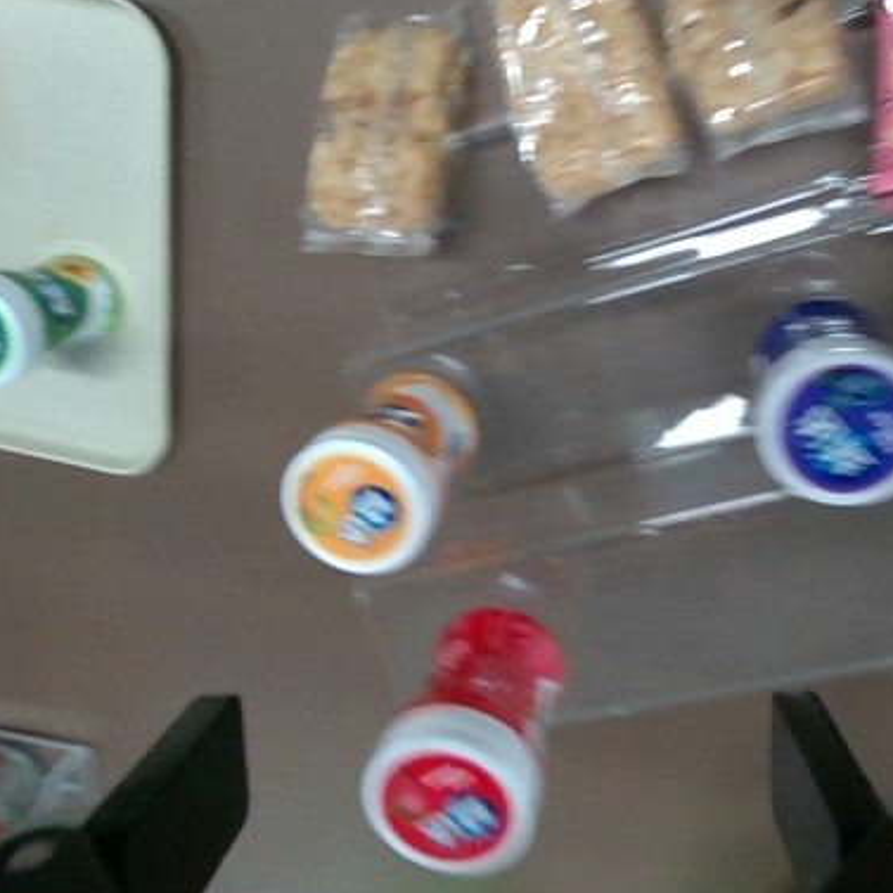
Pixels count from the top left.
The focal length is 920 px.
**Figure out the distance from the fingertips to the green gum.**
The gap is 16 inches.

